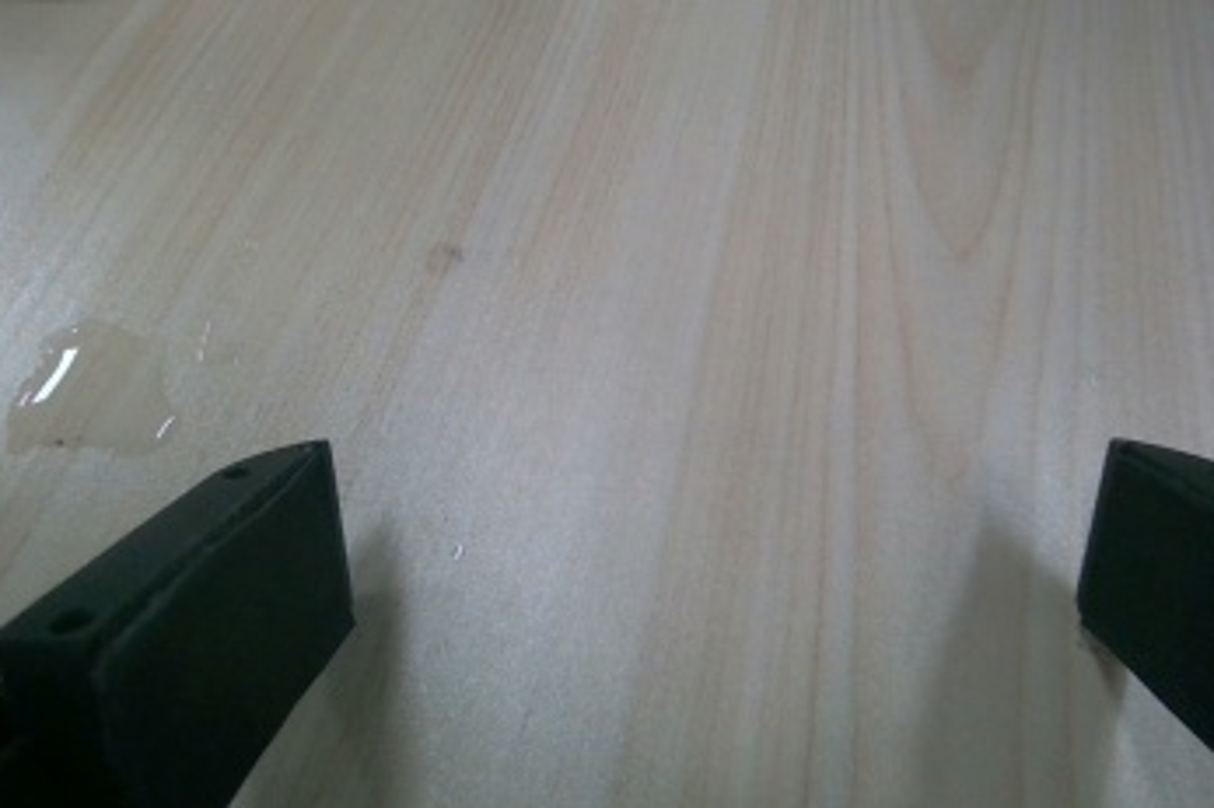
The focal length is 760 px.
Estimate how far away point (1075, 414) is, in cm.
10.9
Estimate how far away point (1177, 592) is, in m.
0.07
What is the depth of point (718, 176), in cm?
12.9
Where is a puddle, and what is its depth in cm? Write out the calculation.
Location: (92, 404)
Endpoints: (22, 386), (162, 386)
Apparent size = 162 - 22 = 140 px
Real size ≈ 2.1 cm
Distance = focal length * real size / apparent size = 760 * 2.1 / 140 = 11.4 cm
